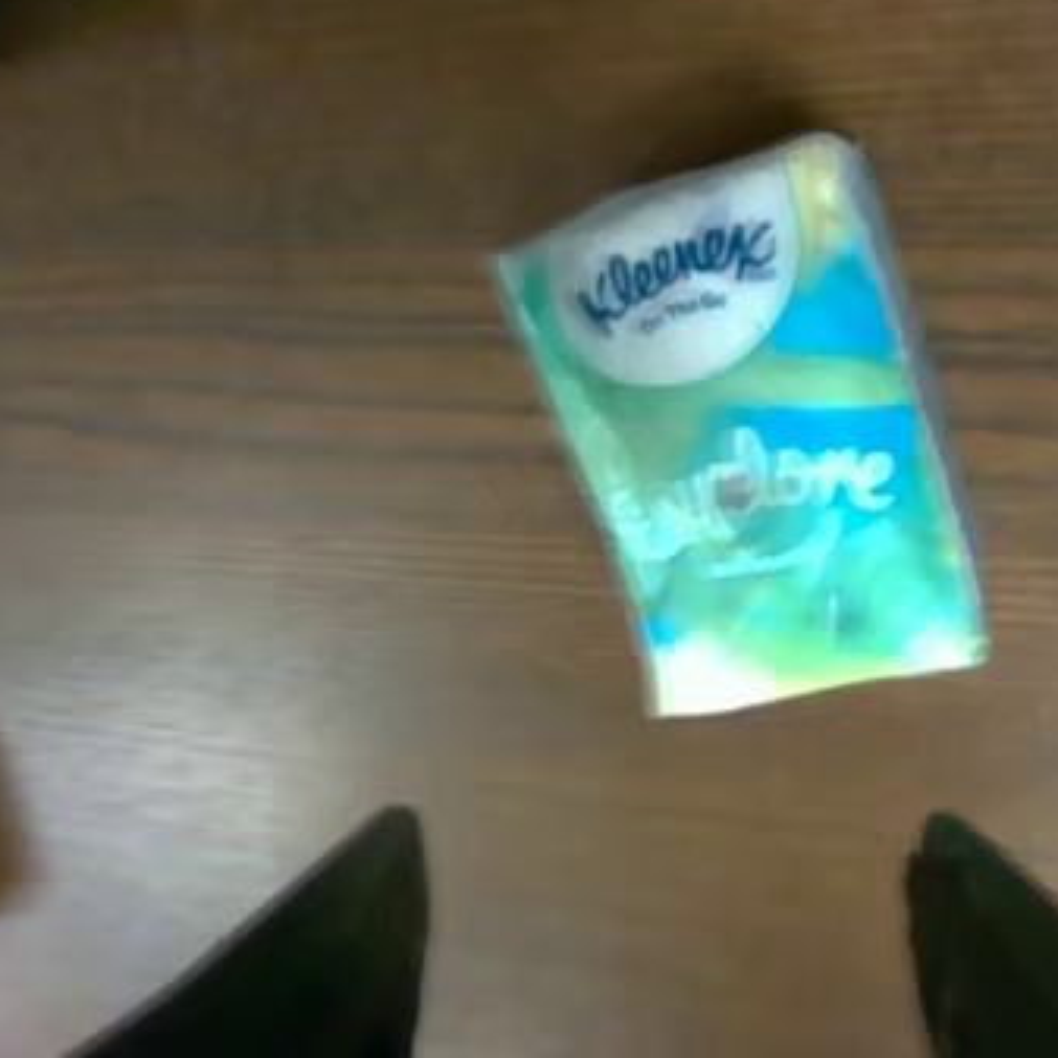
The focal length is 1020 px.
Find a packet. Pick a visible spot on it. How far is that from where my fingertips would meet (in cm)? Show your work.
Where the fingertips would meet: pixel (664, 863), depth ≈ 9.5 cm
Packet: pixel (707, 302), depth ≈ 13.6 cm
Forward = object depth - fingertip depth = 13.6 - 9.5 = 4.1 cm
Right of the fingertips ≈ 0.6 cm
Down from the fingertips ≈ -6.0 cm
Straight-line distance = √(forward² + right² + down²) = √(4.1² + 0.6² + (-6.0)²) = 7.3 cm
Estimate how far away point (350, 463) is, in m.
0.20
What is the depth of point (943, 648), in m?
0.14
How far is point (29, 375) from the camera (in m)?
0.21
